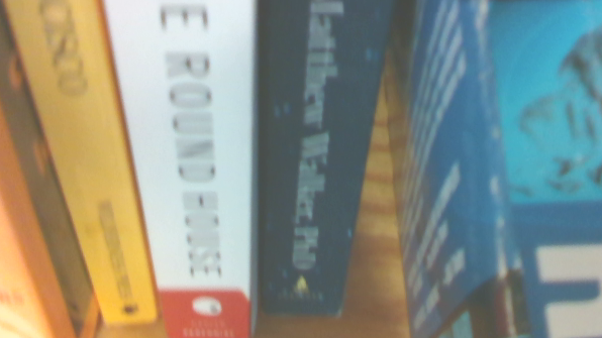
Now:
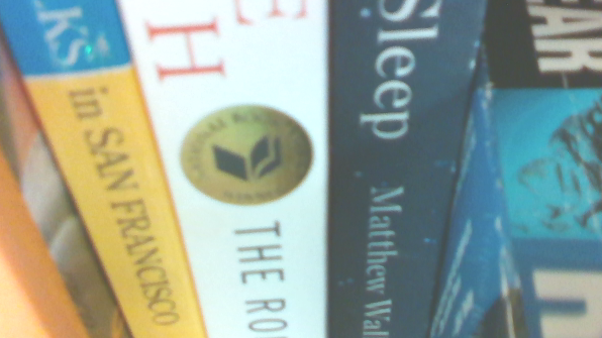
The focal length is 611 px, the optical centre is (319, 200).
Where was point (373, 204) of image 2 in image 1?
[315, 2]
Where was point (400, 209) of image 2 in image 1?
[343, 11]
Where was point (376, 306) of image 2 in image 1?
[313, 142]
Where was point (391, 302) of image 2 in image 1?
[328, 137]
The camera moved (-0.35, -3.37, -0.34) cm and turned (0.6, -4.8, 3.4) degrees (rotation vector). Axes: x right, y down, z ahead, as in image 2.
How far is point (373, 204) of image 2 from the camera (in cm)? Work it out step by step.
In image 1: (315, 2)
Lens distortion: small
With the camera's turn undone = (315, 2) rotated by (-0.6, 4.8, -3.4) degrees = (355, 8)
Parallax in y = 8 - 204 = -196 px
Pixels from centre = 8 - 200 = -192 px
Depth = (focal length * move down - pixels from centre * move ahead) / parallax = (611 * (-3.37) - (-192) * (-0.34)) / (-196) = (-2059.07 - 65.28) / (-196) = -2124.35 / (-196) = 10.8 cm
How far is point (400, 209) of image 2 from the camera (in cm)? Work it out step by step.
In image 1: (343, 11)
Lens distortion: small
With the camera's turn undone = (343, 11) rotated by (-0.6, 4.8, -3.4) degrees = (383, 14)
Parallax in y = 14 - 209 = -195 px
Pixels from centre = 14 - 200 = -186 px
Depth = (focal length * move down - pixels from centre * move ahead) / parallax = (611 * (-3.37) - (-186) * (-0.34)) / (-195) = (-2059.07 - 63.24) / (-195) = -2122.31 / (-195) = 10.9 cm
